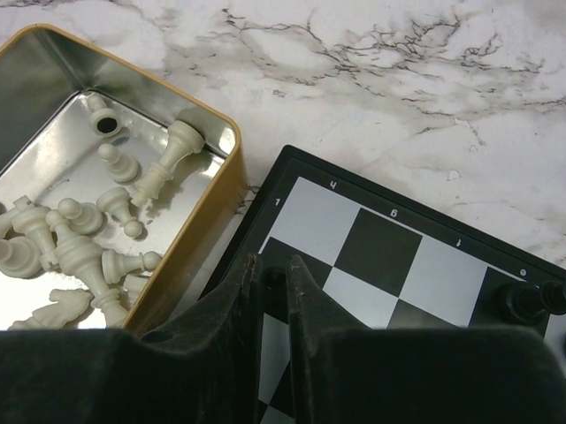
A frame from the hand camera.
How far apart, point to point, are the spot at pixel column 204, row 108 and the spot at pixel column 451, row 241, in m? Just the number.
0.125
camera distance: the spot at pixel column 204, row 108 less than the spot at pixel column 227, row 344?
No.
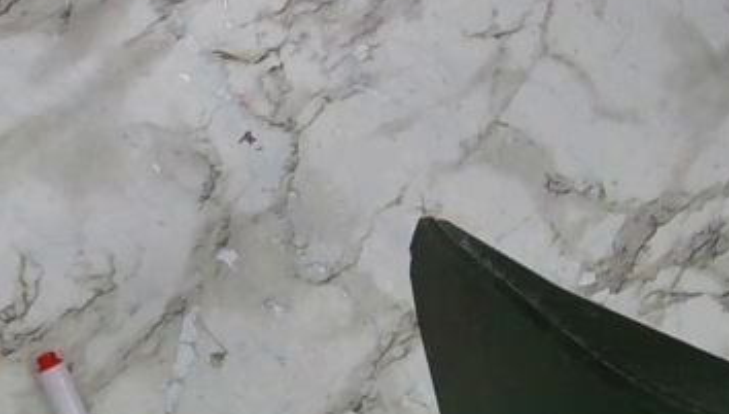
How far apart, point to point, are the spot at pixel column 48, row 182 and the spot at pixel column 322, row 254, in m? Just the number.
0.110
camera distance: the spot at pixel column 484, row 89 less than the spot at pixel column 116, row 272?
No.
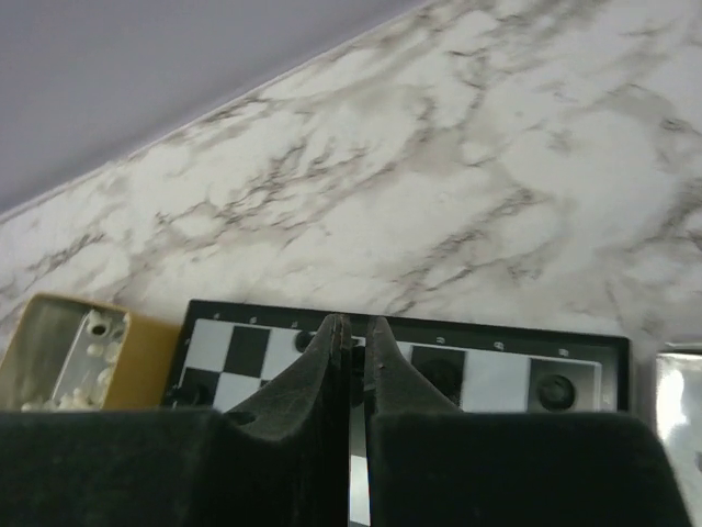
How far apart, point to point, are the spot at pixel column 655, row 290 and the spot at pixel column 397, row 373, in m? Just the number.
0.203
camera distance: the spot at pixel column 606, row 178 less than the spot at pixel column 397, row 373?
No.
